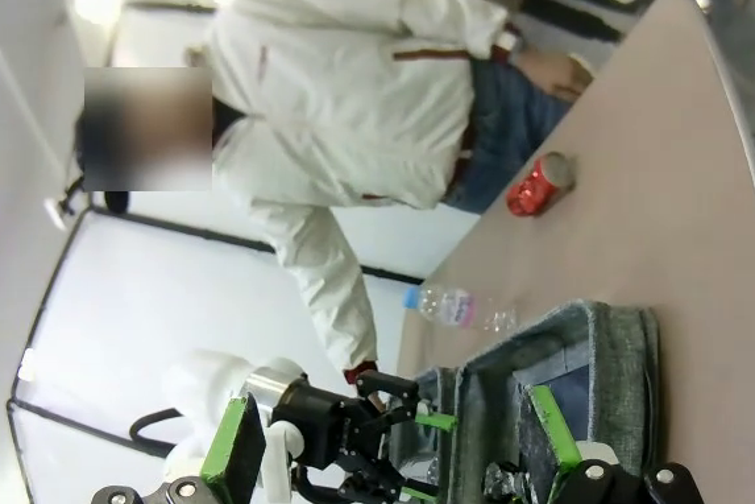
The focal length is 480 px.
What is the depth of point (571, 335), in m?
0.491
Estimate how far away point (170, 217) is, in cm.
183.8
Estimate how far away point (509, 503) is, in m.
0.520
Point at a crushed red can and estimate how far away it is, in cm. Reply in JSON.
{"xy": [550, 180], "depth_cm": 58.4}
